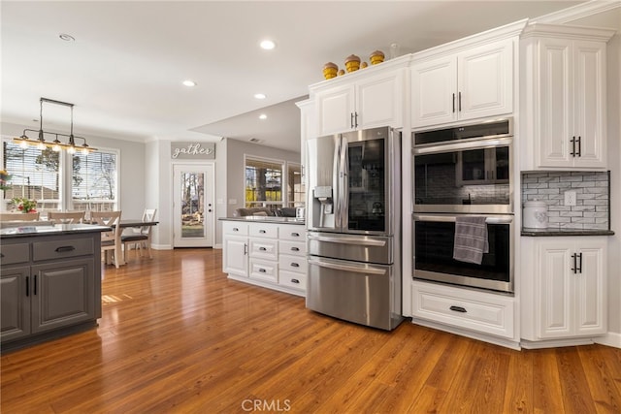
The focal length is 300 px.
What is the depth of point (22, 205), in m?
4.318
